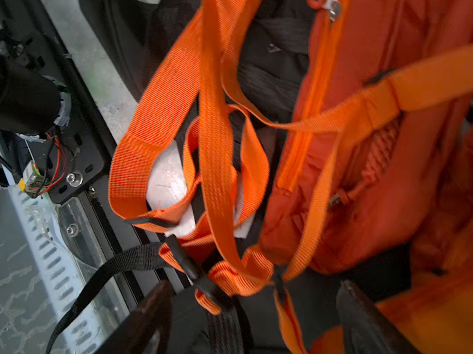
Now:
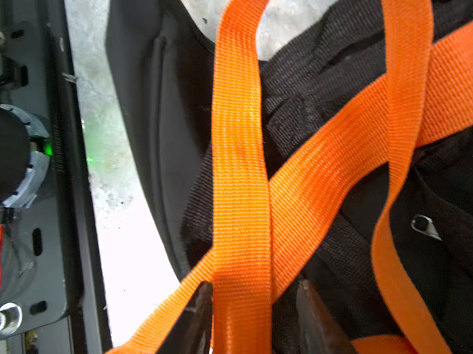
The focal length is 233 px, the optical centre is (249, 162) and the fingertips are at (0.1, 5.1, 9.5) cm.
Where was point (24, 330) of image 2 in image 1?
[85, 182]
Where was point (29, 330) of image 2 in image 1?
[88, 184]
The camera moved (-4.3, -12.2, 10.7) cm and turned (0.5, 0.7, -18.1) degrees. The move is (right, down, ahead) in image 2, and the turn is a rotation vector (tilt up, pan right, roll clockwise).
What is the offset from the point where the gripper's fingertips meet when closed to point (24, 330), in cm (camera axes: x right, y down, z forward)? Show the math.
Same point in image 1: (85, 182)
Lens distortion: small
With the camera's turn undone = (85, 182) rotated by (-0.5, -0.7, 18.1) degrees = (82, 131)
Parallax in y = 131 − 330 = -199 px
Pixels from centre = 131 − 162 = -31 px
Depth = (focal length × move down − pixels from centre × move ahead) ÷ parallax = (233 × (-12.2) − (-31) × 10.7) ÷ (-199) = (-2842.6 − (-331.7)) ÷ (-199) = -2510.9 ÷ (-199) = 12.6 cm
Right of the camera ≈ -12.3 cm
Down from the camera ≈ 8.5 cm
Offset = (right, down, depth) − fingertips = (-12.3, 8.5, 12.6) − (0.1, 5.1, 9.5) = (-12.4, 3.4, 3.1) cm
Between the fingers? no
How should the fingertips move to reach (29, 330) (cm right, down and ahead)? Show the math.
Same point in image 1: (88, 184)
Lens distortion: small
With the camera's turn undone = (88, 184) rotated by (-0.5, -0.7, 18.1) degrees = (85, 134)
Parallax in y = 134 − 330 = -196 px
Pixels from centre = 134 − 162 = -28 px
Depth = (focal length × move down − pixels from centre × move ahead) ÷ parallax = (233 × (-12.2) − (-28) × 10.7) ÷ (-196) = (-2842.6 − (-299.6)) ÷ (-196) = -2543 ÷ (-196) = 13.0 cm
Right of the camera ≈ -12.4 cm
Down from the camera ≈ 8.8 cm
Offset = (right, down, depth) − fingertips = (-12.4, 8.8, 13.0) − (0.1, 5.1, 9.5) = (-12.5, 3.7, 3.5) cm
Between the fingers? no
